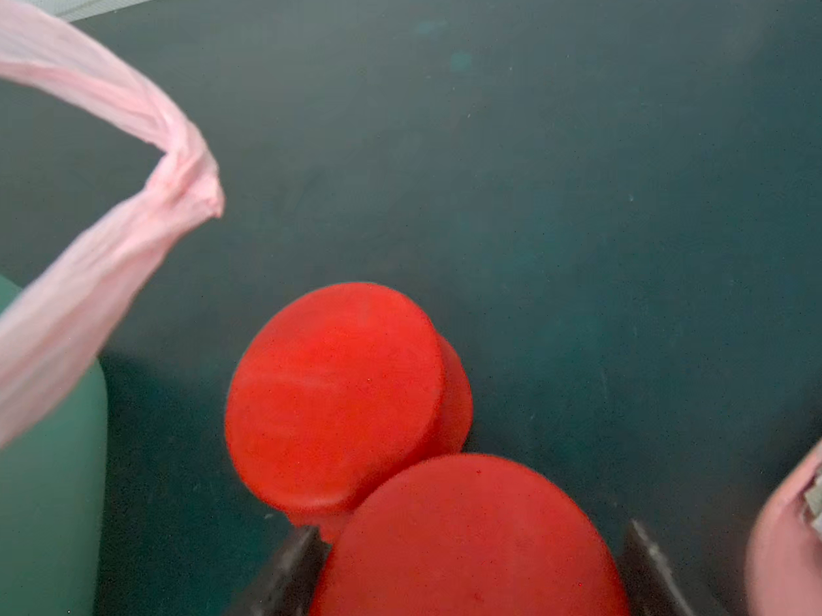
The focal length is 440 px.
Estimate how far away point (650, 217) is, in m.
0.177
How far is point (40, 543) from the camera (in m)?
0.114
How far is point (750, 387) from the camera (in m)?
0.140
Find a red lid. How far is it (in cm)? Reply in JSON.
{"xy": [470, 600], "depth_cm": 7.7}
